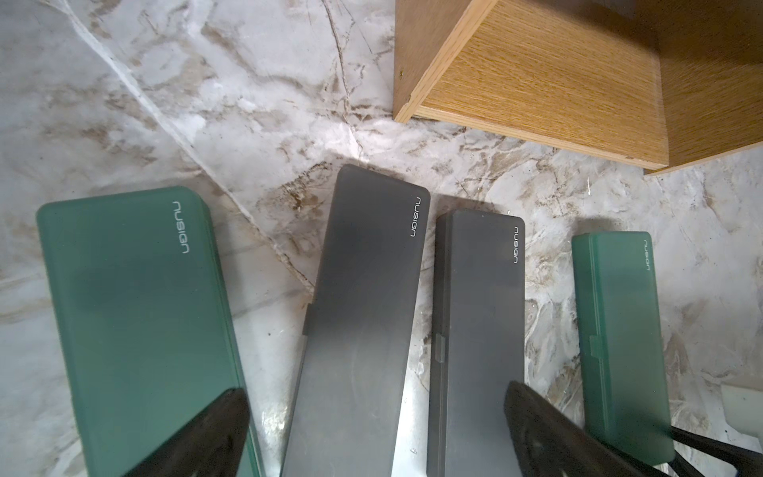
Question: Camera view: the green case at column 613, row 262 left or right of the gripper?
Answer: I'm going with right.

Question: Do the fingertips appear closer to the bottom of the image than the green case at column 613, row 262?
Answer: Yes.

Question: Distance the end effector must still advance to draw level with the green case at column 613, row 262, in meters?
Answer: About 0.151 meters.

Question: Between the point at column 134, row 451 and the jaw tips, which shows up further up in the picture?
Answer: In the picture, the jaw tips appear further up.

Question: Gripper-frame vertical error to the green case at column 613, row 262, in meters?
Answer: You'd move 0.033 meters down.

